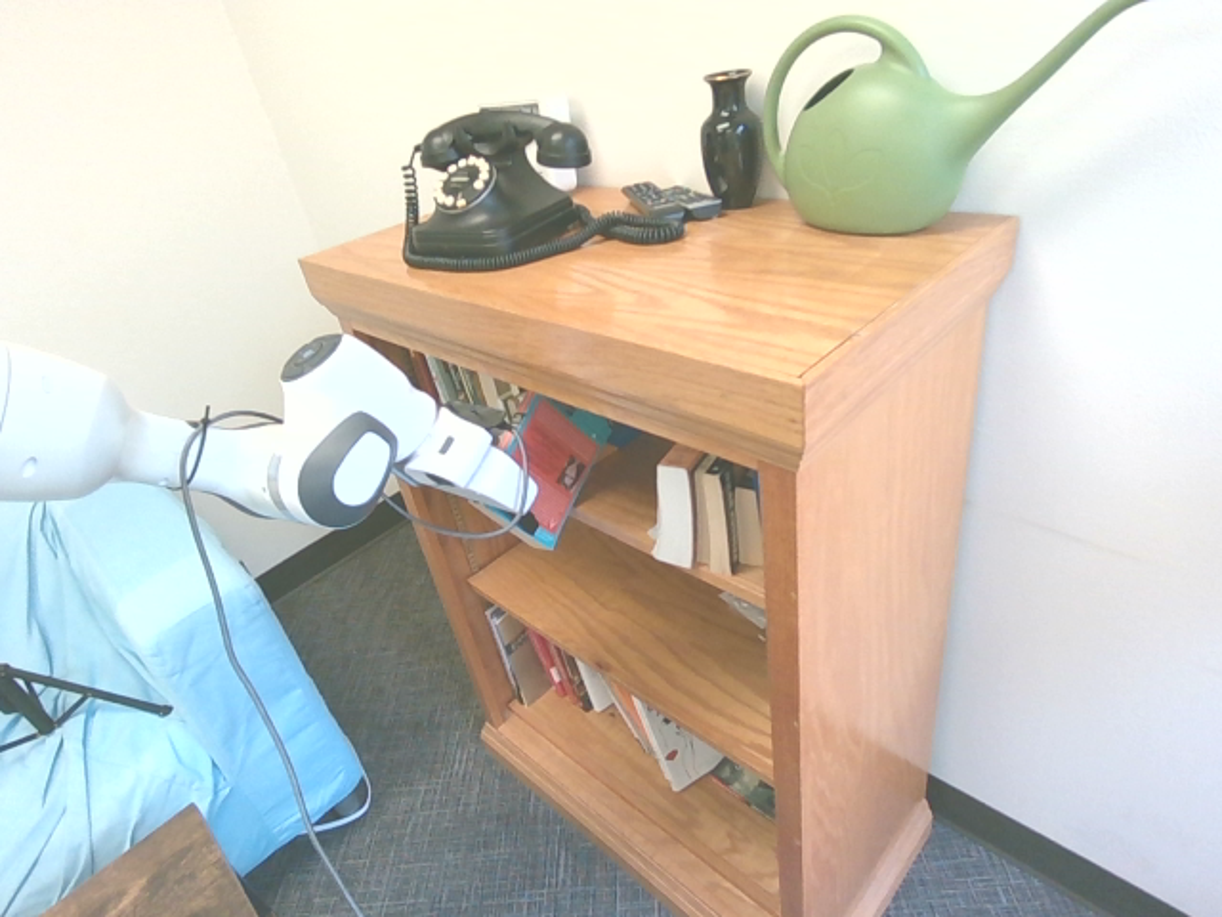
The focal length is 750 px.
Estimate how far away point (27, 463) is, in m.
0.49
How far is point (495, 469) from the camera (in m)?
0.76
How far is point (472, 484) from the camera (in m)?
0.76
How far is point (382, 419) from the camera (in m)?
0.71
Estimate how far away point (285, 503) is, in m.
0.68
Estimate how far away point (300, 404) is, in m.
0.67
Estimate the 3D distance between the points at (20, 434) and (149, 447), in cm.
16.7
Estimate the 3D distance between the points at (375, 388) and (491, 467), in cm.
13.8
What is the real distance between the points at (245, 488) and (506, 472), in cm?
24.8
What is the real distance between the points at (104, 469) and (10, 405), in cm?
7.3
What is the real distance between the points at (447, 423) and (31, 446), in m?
0.35
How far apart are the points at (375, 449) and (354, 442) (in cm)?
2.3
